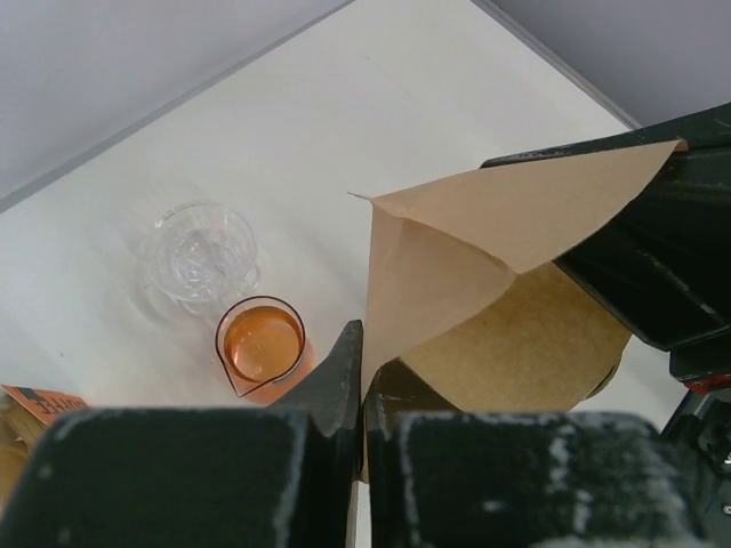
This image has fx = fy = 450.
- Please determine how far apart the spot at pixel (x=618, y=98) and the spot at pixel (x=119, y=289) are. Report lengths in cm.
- Approximately 78.1 cm.
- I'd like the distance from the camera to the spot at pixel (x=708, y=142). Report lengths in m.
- 0.110 m.
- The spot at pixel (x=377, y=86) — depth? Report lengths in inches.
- I'd estimate 24.6 in.
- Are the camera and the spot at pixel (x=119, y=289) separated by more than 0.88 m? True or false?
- False
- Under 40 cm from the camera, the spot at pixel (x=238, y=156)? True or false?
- False
